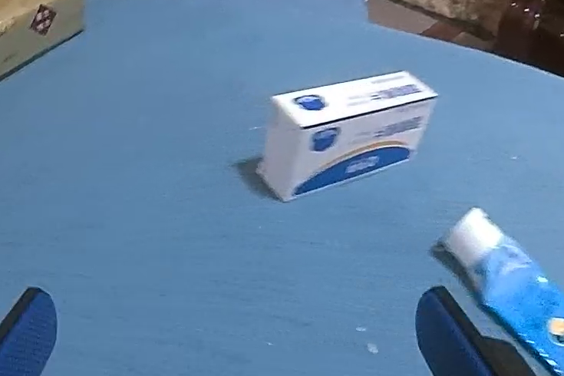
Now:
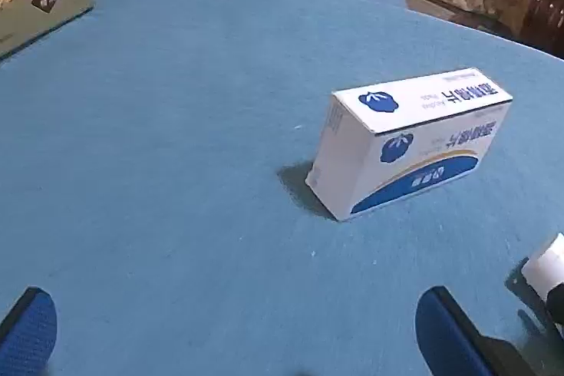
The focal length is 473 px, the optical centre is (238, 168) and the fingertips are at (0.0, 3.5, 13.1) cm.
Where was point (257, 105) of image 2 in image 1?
[221, 111]
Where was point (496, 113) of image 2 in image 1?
[422, 108]
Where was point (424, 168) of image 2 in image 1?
[357, 157]
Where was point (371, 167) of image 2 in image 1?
[304, 155]
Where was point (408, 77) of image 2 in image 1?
[341, 81]
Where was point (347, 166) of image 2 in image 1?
[286, 155]
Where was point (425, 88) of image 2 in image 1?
[353, 90]
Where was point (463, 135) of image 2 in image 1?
[389, 128]
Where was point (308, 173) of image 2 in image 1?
[259, 164]
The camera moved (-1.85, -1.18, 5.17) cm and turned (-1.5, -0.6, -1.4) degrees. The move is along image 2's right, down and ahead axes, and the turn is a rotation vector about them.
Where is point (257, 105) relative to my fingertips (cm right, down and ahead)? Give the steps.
Same point in image 1: (221, 111)
Lens distortion: small
With the camera's turn undone = (221, 111) rotated by (1.5, 0.6, 1.4) degrees = (227, 98)
Shift in x = 227 − 257 = -30 px
Pixels from centre = 227 − 238 = -11 px
Depth = (focal length × move right − pixels from centre × move ahead) ÷ shift = (473 × (-1.85) − (-11) × 5.17) ÷ (-30) = (-875.05 − (-56.87)) ÷ (-30) = -818.18 ÷ (-30) = 27.3 cm
Right of the camera = (x − centre x) × depth ÷ focal length = (257 − 238) × 27.3 ÷ 473 = 1.1 cm
Down from the camera = (y − centre y) × depth ÷ focal length = (105 − 168) × 27.3 ÷ 473 = -3.6 cm
Offset = (right, down, depth) − fingertips = (1.1, -3.6, 27.3) − (0.0, 3.5, 13.1) = (1.1, -7.1, 14.2) cm
Between the fingers? no
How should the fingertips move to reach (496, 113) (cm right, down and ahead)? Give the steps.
Same point in image 1: (422, 108)
Lens distortion: too large to triangulate
Depth ≈ 21.9 cm
Right of the camera ≈ 13.5 cm
Down from the camera ≈ -2.9 cm
Offset = (right, down, depth) − fingertips = (13.5, -2.9, 21.9) − (0.0, 3.5, 13.1) = (13.5, -6.4, 8.8) cm
Between the fingers? no
